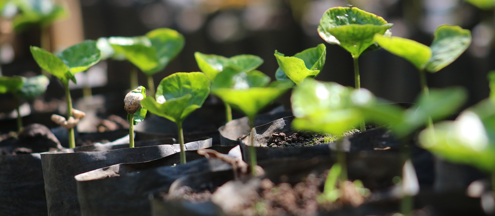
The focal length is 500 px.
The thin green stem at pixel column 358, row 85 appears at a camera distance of 31 cm.
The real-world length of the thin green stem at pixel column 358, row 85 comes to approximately 5 cm.
